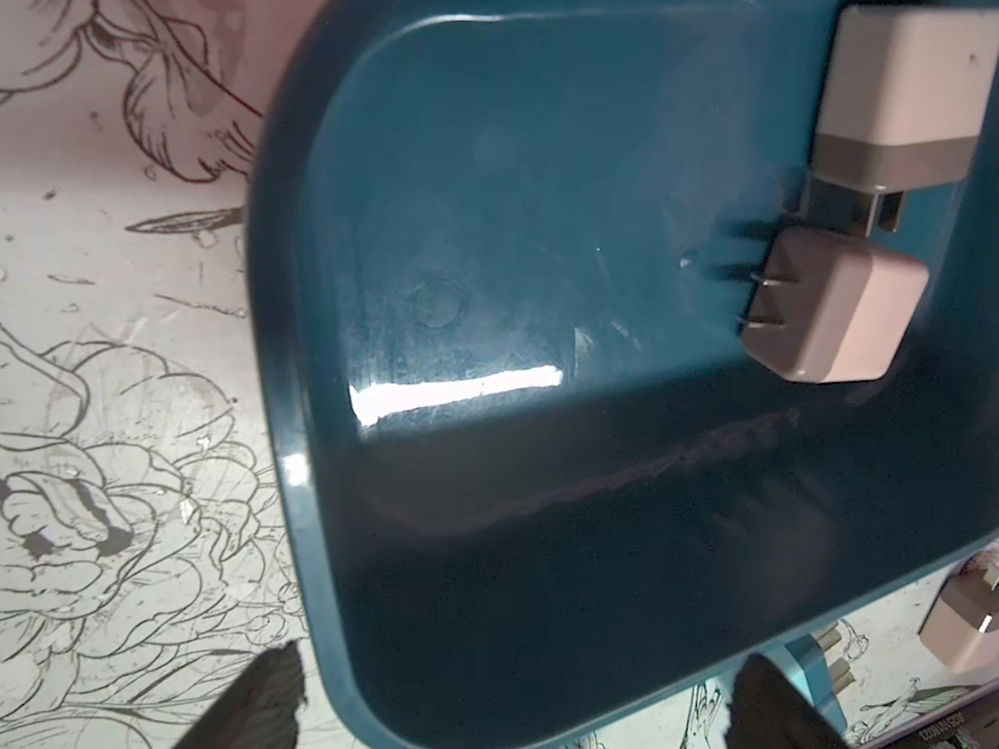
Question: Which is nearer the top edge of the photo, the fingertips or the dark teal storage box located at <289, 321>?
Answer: The dark teal storage box located at <289, 321>.

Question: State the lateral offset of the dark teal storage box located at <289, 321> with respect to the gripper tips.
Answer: Left: 31 mm.

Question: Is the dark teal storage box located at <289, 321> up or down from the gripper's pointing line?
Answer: Up.

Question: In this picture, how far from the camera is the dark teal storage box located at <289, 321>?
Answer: 86 mm.

